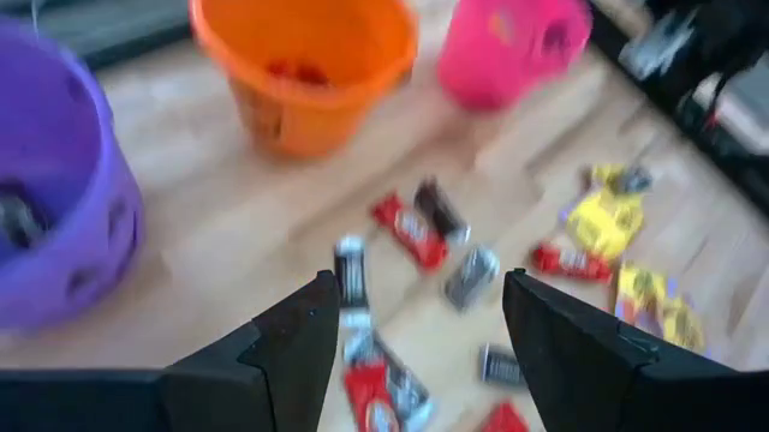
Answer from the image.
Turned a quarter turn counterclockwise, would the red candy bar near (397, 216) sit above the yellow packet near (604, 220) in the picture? no
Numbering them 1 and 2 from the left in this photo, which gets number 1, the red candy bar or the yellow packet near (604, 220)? the red candy bar
